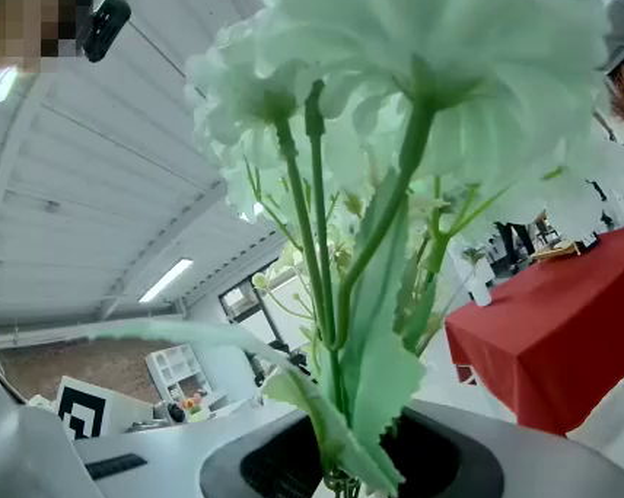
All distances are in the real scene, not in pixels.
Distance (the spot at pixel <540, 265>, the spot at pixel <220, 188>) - 2807 mm
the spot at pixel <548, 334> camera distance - 258 mm
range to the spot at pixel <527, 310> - 403 mm
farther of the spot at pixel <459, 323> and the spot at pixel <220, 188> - the spot at pixel <220, 188>
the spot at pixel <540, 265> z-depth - 642 mm
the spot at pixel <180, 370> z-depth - 3727 mm
